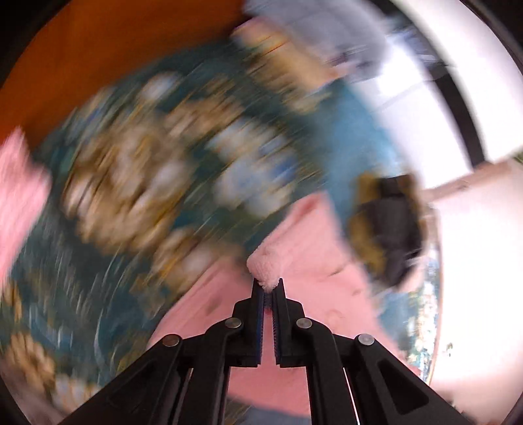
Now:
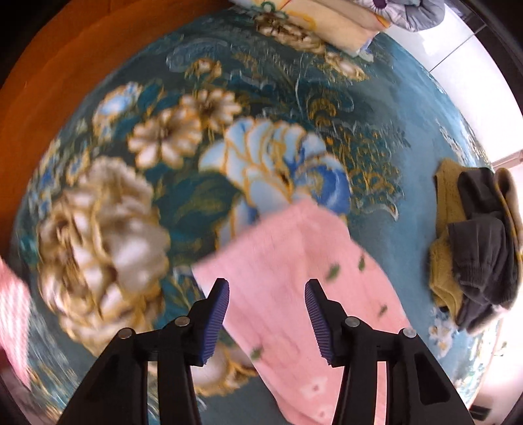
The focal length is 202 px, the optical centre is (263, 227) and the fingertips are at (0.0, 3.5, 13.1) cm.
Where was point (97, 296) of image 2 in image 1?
[127, 203]
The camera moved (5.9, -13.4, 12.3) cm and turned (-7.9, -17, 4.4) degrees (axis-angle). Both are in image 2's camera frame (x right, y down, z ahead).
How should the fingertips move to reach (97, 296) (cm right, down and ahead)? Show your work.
In image 1: (127, 203)
Lens distortion: too large to triangulate
Depth by eye ~ 15.3 cm
Right of the camera ~ -17.9 cm
Down from the camera ~ 7.4 cm
Offset = (right, down, depth) - fingertips = (-17.9, 7.4, 15.3) - (0.0, 3.5, 13.1) = (-17.9, 3.9, 2.2) cm
Between the fingers? no
